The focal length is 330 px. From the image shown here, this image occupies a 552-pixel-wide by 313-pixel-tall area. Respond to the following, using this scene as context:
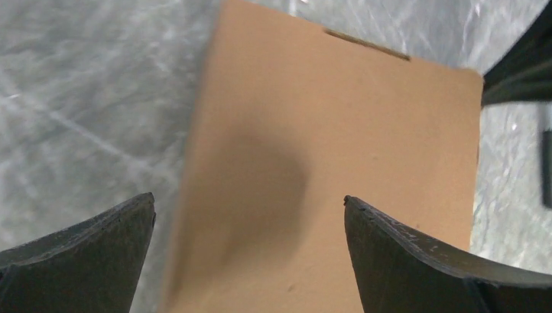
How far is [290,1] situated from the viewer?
0.858ft

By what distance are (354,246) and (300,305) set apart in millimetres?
63

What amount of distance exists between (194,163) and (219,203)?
0.02 metres

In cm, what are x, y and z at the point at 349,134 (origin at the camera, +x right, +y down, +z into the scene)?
(4.2, -1.3, 19.3)

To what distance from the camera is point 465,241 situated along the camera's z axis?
0.22 metres

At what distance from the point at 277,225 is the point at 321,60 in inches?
3.79

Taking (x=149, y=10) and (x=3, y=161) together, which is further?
(x=149, y=10)

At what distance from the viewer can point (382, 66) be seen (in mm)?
205

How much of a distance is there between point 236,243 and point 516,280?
12.6 cm

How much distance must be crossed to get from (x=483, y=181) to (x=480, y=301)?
30.7 cm

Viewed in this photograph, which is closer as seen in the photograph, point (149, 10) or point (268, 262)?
point (268, 262)

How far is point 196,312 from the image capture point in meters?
0.16

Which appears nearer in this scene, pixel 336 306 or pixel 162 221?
pixel 336 306

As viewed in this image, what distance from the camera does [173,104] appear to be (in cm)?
22.1

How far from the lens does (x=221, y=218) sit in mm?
165

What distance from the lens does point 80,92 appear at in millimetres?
201

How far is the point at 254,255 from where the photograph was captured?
0.17 metres

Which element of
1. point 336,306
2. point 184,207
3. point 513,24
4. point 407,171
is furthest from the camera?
point 513,24

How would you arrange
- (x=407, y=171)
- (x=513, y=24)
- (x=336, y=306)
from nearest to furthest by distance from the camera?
(x=336, y=306) < (x=407, y=171) < (x=513, y=24)

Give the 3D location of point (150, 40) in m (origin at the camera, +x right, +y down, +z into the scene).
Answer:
(-0.085, -0.078, 0.220)

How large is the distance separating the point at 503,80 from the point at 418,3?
4.47 inches

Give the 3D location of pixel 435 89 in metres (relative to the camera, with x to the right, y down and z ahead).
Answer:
(0.103, -0.043, 0.218)

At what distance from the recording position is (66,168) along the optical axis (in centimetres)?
19.4
